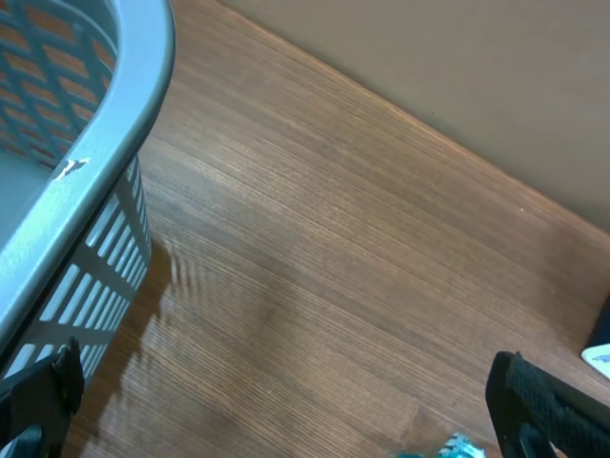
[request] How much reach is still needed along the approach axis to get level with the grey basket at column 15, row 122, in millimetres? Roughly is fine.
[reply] 254
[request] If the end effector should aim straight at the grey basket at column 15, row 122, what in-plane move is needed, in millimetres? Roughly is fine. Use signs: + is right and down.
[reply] [-209, -7]
